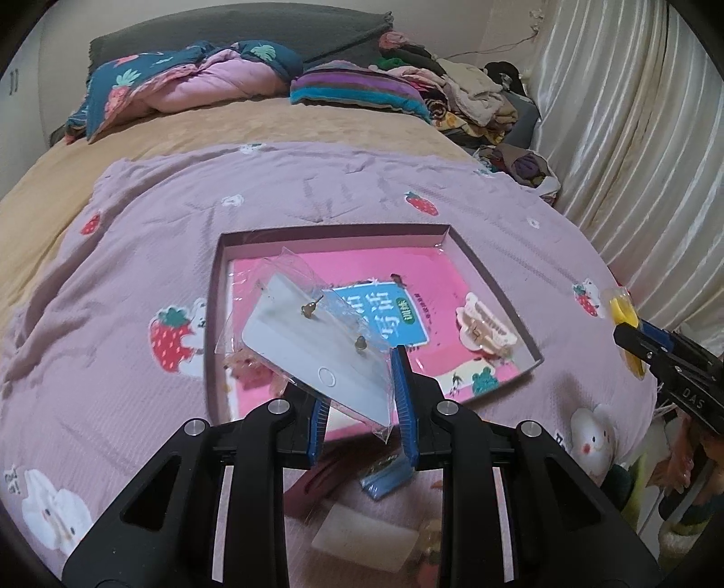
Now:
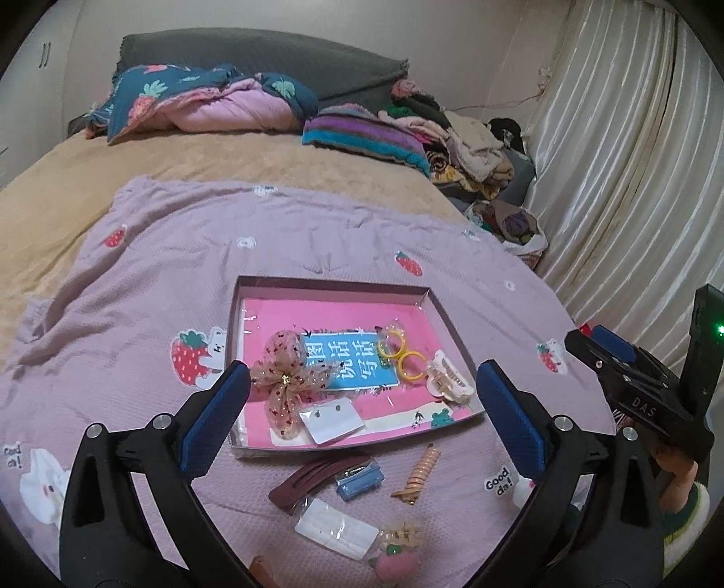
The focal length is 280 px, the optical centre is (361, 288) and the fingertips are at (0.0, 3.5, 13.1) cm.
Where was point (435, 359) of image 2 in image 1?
[467, 304]
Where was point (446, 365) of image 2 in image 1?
[481, 310]
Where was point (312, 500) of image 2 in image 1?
[332, 505]
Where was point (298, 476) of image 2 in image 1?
[310, 477]
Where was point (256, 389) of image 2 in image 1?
[254, 370]
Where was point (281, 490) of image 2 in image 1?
[289, 497]
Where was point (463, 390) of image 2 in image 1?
[504, 339]
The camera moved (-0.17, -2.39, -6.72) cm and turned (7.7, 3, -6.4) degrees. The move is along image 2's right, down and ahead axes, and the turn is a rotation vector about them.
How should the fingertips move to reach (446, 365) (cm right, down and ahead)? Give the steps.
Match in image 1: (481, 310)
Lens distortion: too large to triangulate
Depth by eye ≈ 34.5 cm
Right of the camera ≈ 11.2 cm
Down from the camera ≈ 10.1 cm
From the fingertips = (right, down, depth) − fingertips = (11.2, 10.1, 34.5) − (0.0, 3.5, 13.1) = (11.2, 6.6, 21.4) cm
Is that point where the fingertips would close? no
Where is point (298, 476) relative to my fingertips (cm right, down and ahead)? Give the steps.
Match in image 1: (310, 477)
Lens distortion: too large to triangulate
Depth by eye ≈ 21.3 cm
Right of the camera ≈ -5.9 cm
Down from the camera ≈ 17.6 cm
From the fingertips = (right, down, depth) − fingertips = (-5.9, 17.6, 21.3) − (0.0, 3.5, 13.1) = (-5.9, 14.1, 8.2) cm
Is that point where the fingertips would close? no
